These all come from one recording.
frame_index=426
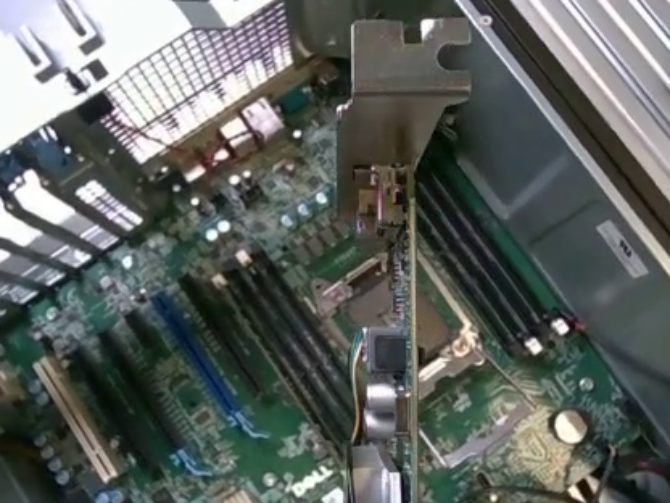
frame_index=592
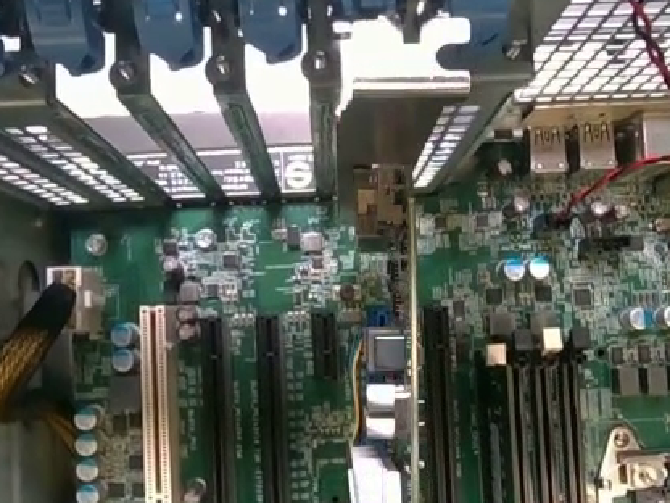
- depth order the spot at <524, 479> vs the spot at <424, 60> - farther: The spot at <524, 479>
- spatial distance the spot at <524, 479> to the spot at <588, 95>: 13.5 cm
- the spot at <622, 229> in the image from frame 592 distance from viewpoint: 24.3 cm
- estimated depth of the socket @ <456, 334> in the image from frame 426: 39.6 cm
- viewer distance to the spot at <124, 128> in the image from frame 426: 33.9 cm
